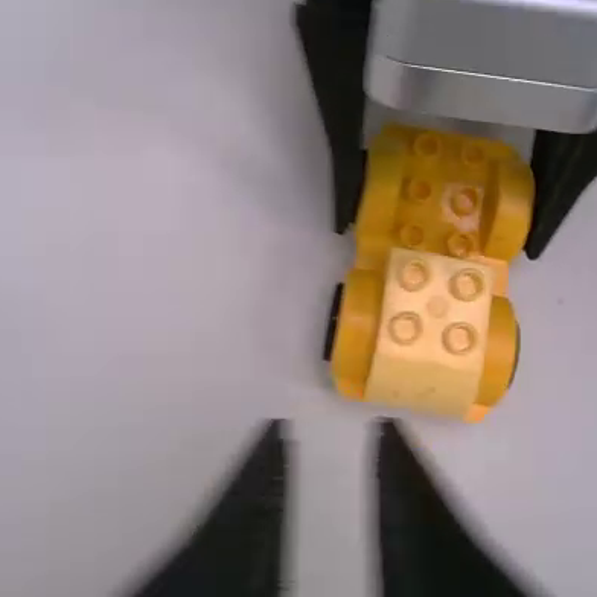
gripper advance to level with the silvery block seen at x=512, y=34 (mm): 35
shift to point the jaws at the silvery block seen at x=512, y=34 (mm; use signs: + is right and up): +31, +59
